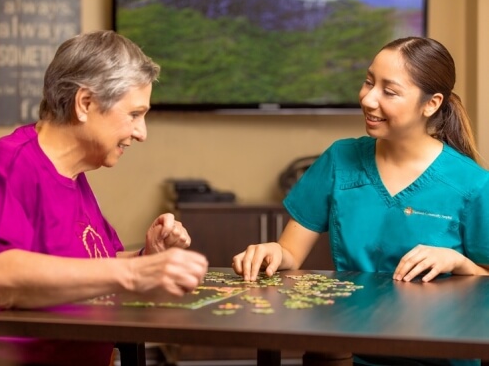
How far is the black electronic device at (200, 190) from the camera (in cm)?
521.9
